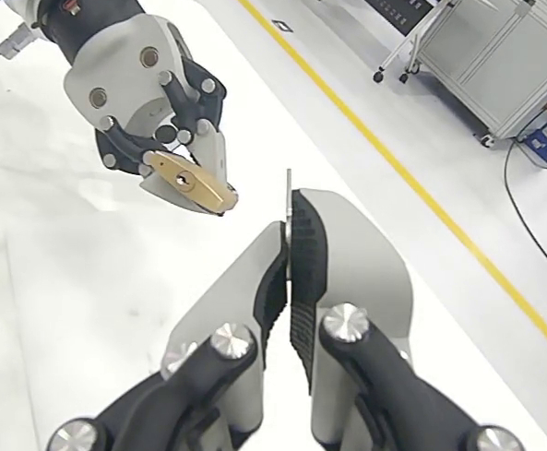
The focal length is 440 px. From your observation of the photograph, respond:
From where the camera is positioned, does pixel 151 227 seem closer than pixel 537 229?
Yes

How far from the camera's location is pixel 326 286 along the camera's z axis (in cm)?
9.9

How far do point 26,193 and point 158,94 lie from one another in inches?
7.45

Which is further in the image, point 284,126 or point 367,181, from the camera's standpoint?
point 367,181

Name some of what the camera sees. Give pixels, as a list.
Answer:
- key (290, 199)

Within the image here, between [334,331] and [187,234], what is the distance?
33.3 centimetres

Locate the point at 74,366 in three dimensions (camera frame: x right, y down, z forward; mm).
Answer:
(-134, 95, 295)

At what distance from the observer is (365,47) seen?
316.1 cm

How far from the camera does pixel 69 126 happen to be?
16.83 inches

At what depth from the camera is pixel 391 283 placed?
9.8 centimetres

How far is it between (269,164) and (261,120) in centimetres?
8.5

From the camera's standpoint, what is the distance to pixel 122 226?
1.255 feet

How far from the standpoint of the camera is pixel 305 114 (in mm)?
2152

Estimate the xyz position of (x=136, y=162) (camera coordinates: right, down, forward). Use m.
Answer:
(-0.079, -0.038, 0.257)

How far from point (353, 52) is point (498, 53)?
93.4 centimetres

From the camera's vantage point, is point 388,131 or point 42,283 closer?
point 42,283

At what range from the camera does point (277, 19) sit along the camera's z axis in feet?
9.120

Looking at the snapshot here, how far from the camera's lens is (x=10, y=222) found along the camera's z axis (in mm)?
340
